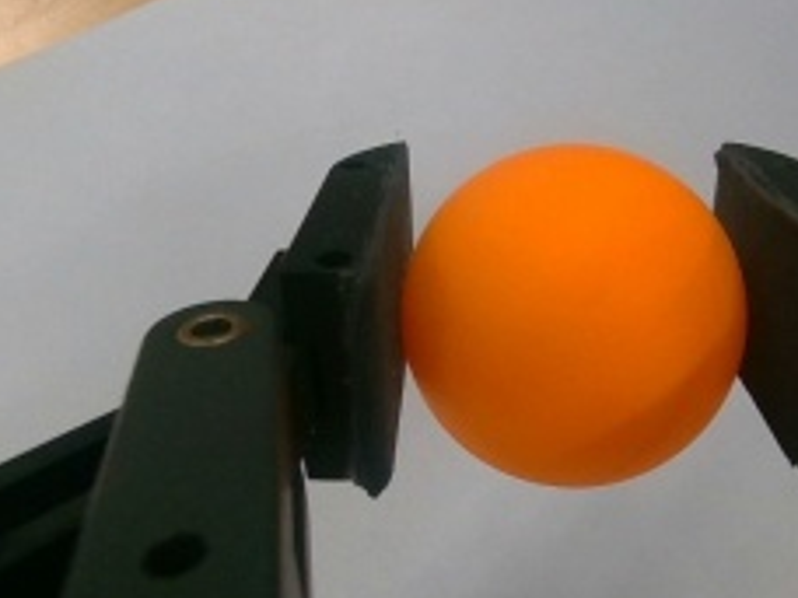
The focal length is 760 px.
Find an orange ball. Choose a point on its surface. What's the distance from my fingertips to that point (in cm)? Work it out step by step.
Where the fingertips would meet: at (547, 240), depth ≈ 10.8 cm
Orange ball: at (572, 302), depth ≈ 8.5 cm
Ahead = object depth - fingertip depth = 8.5 - 10.8 = -2.3 cm
Right of the fingertips ≈ 0.2 cm
Down from the fingertips ≈ 0.8 cm
Total distance = √(ahead² + right² + down²) = √((-2.3)² + 0.2² + 0.8²) = 2.4 cm
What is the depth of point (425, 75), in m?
0.274
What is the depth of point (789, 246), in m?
0.091
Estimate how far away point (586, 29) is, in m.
0.302
